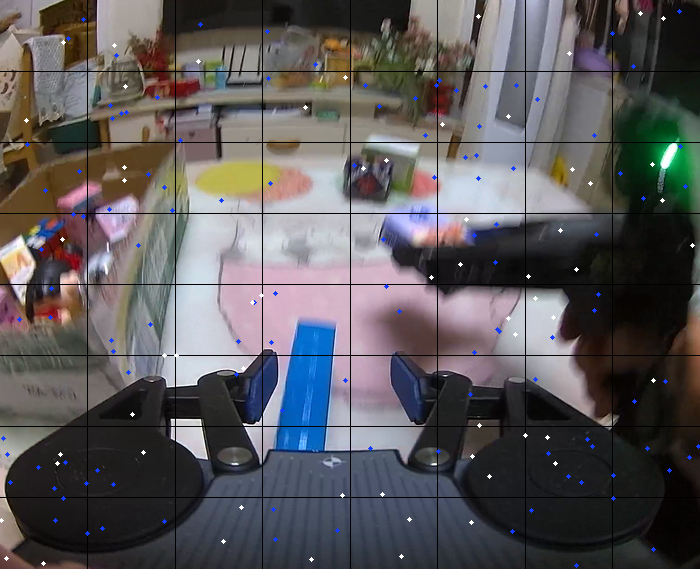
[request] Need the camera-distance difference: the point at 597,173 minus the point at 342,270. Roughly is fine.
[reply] ~1.01 m.
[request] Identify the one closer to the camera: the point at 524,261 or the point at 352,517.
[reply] The point at 352,517.
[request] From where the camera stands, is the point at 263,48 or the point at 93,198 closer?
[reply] The point at 93,198.
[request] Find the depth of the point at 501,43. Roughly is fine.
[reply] ~1.15 m.
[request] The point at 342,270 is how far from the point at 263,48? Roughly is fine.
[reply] ~1.47 m.
